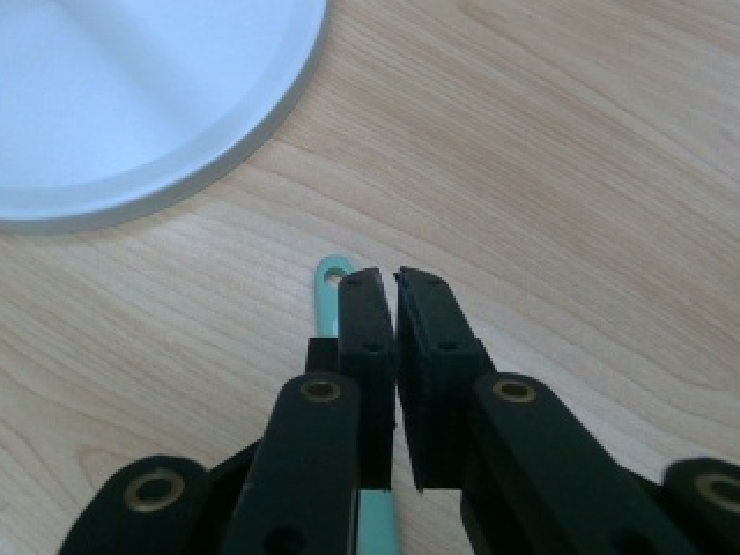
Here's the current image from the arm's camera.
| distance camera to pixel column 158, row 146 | 17.8 cm. |
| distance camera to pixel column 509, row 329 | 17.5 cm. |
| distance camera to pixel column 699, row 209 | 19.1 cm. |
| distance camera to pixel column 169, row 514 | 5.2 cm. |
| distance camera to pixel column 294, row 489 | 5.3 cm. |
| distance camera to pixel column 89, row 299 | 17.1 cm. |
